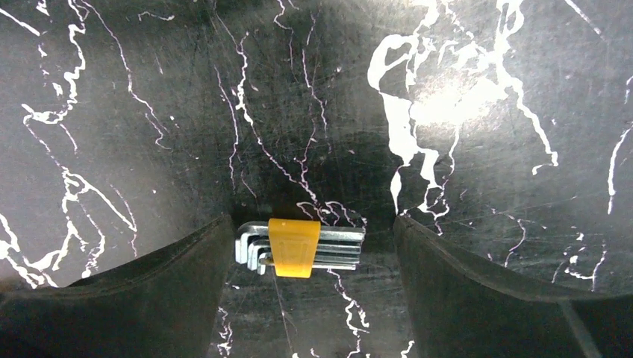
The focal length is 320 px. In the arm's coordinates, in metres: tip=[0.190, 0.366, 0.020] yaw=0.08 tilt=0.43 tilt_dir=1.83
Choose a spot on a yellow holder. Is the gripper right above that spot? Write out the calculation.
Yellow holder: at (293, 234)
Where the gripper would land: (300, 220)
Gap right in the image ≈ -0.002 m
Gap up in the image ≈ -0.004 m
Image right, in the arm's axes = (cos(yaw), sin(yaw)) = (cos(0.08), sin(0.08)) = (0.997, 0.080)
Image up, in the arm's axes = (-sin(yaw), cos(yaw)) = (-0.080, 0.997)
Move = gap right · image right + gap up · image up = -0.002 · (0.997, 0.080) + (-0.004) · (-0.080, 0.997) = (-0.002, -0.004) m
Goal = tip + move = (0.190, 0.366) + (-0.002, -0.004) = (0.188, 0.362) m
Distance to move = √((-0.002)² + (-0.004)²) = 0.004 m
Lined up (within 0.02 m)? 0.004 < 0.02, so yes
